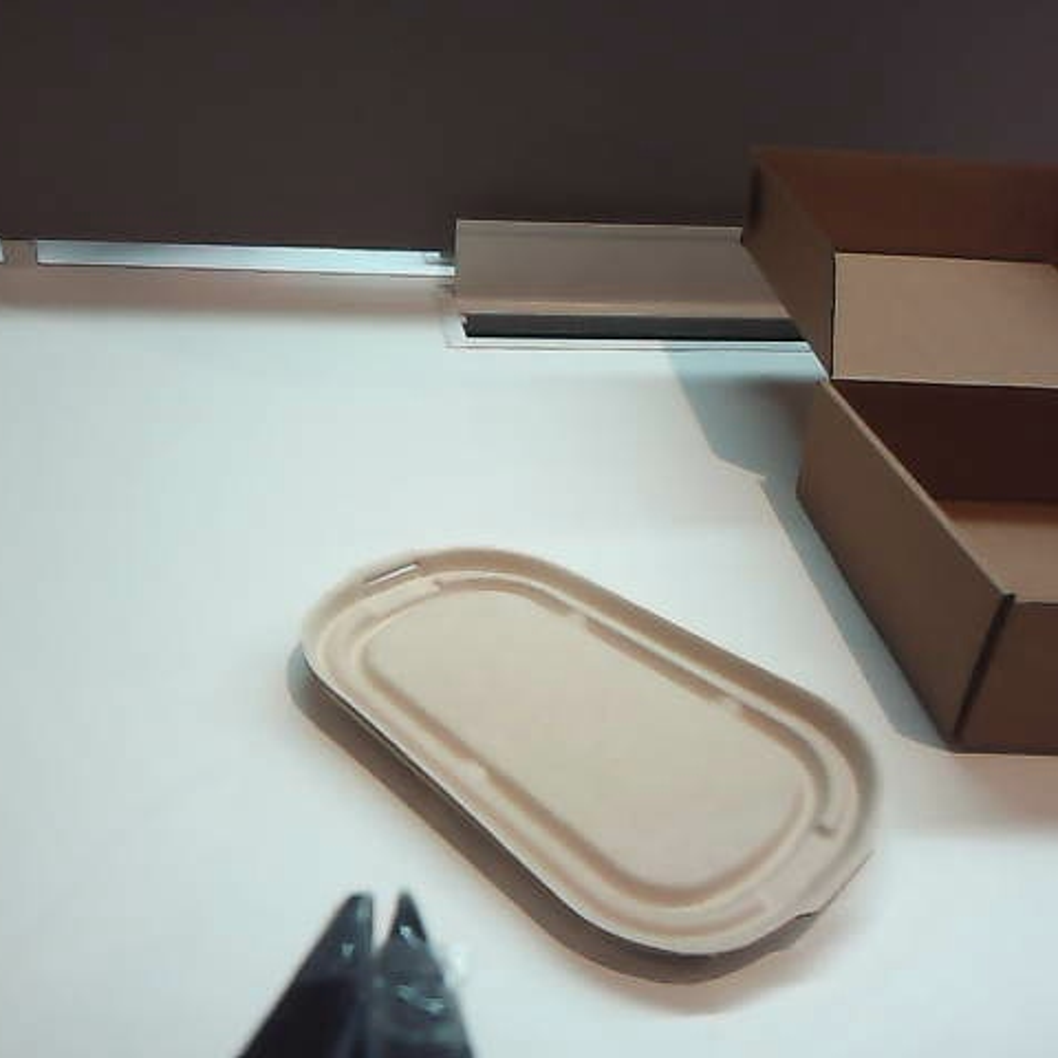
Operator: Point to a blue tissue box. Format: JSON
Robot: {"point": null}
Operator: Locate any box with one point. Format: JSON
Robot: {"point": [990, 519]}
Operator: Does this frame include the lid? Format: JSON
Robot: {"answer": true}
